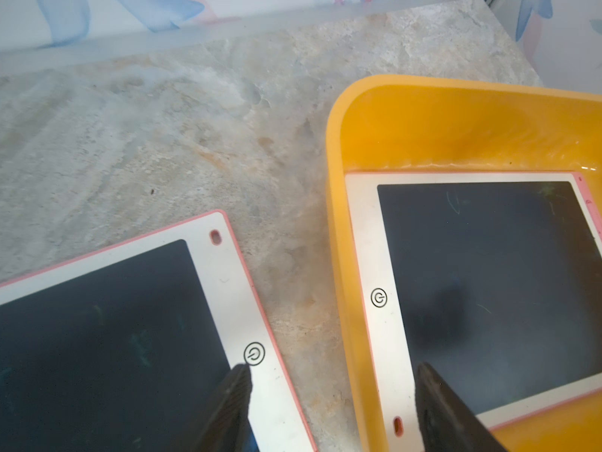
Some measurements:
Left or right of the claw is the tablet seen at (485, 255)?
right
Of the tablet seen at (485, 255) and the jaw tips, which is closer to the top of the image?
the tablet seen at (485, 255)
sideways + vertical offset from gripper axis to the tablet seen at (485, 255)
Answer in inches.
right by 5.2 in / down by 1.2 in
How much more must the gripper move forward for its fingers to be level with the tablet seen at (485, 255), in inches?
4.9 in
